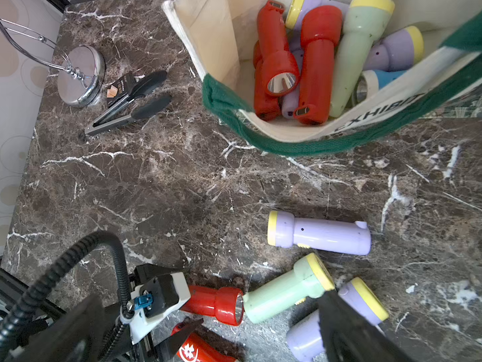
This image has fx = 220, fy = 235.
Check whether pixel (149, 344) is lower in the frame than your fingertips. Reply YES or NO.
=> YES.
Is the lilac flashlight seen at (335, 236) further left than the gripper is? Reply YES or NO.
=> NO.
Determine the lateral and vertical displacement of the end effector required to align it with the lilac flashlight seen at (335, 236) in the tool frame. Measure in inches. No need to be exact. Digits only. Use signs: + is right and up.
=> 6, -4
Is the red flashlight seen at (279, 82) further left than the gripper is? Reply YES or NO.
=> NO.
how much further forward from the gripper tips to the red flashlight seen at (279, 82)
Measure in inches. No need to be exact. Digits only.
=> 10
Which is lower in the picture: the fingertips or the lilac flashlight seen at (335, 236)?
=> The fingertips.
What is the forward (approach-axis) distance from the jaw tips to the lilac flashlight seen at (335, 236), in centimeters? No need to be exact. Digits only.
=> 16
